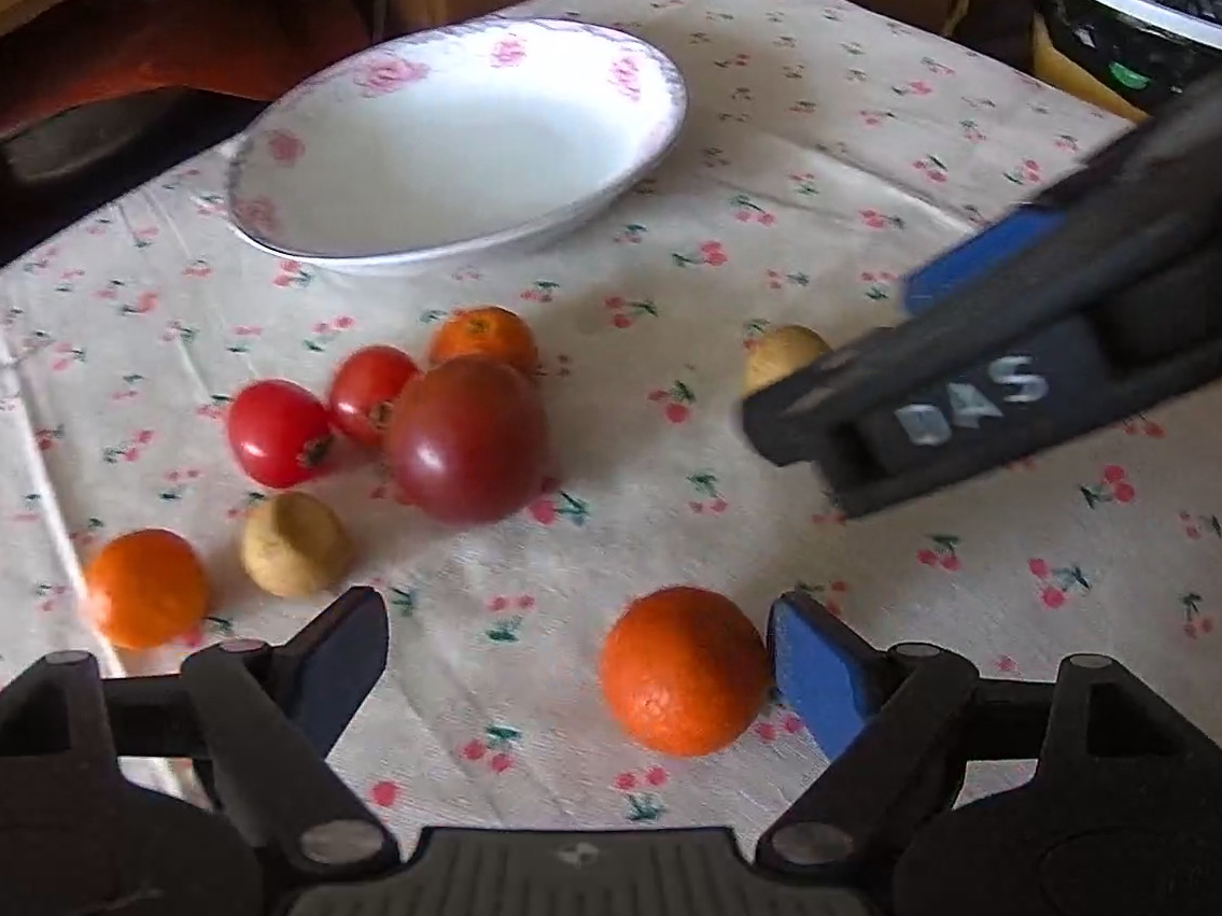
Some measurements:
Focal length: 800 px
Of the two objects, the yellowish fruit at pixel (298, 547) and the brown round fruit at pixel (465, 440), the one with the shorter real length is the yellowish fruit.
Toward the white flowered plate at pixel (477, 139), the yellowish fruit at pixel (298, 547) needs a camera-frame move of 0.025 meters right, 0.150 meters up and 0.144 meters forward.
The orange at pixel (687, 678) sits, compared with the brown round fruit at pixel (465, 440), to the right in the photo.
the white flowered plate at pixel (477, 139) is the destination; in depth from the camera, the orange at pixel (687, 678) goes farther
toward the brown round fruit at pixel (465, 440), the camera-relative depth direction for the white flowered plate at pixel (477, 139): closer
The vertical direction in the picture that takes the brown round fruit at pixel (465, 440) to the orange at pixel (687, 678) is down.
